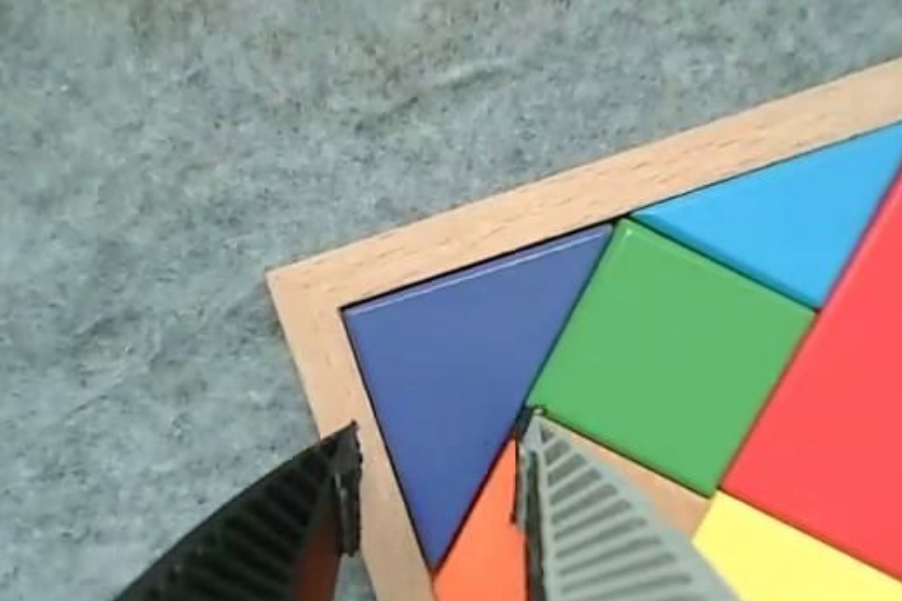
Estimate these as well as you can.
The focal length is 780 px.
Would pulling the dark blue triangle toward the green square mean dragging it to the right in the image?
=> Yes.
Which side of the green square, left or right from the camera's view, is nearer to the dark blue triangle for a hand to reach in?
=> Left.
